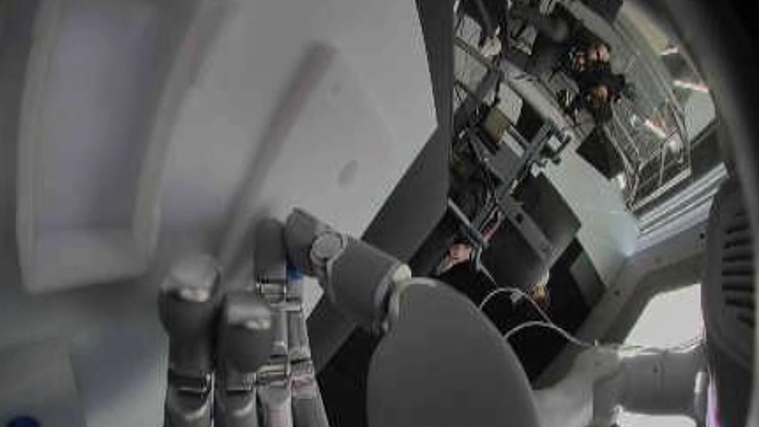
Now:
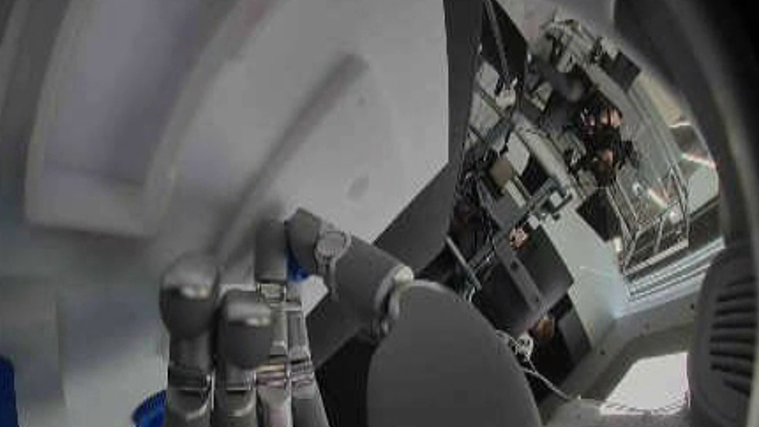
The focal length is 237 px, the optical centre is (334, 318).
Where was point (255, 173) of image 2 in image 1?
[240, 184]
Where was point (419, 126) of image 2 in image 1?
[402, 97]
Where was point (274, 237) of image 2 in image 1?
[271, 238]
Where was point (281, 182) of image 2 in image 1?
[270, 183]
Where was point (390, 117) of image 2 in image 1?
[370, 95]
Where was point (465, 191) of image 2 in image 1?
[460, 150]
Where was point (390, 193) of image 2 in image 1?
[382, 170]
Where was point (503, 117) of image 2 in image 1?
[491, 68]
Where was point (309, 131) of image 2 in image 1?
[288, 130]
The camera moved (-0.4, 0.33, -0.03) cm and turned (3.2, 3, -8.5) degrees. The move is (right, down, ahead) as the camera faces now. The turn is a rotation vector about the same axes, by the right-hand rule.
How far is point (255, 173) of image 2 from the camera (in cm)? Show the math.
Same point in image 1: (240, 184)
Lens distortion: too large to triangulate
Estimated depth ~ 9.1 cm
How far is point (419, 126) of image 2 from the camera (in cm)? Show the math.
Same point in image 1: (402, 97)
Lens distortion: too large to triangulate
Estimated depth ~ 13.1 cm
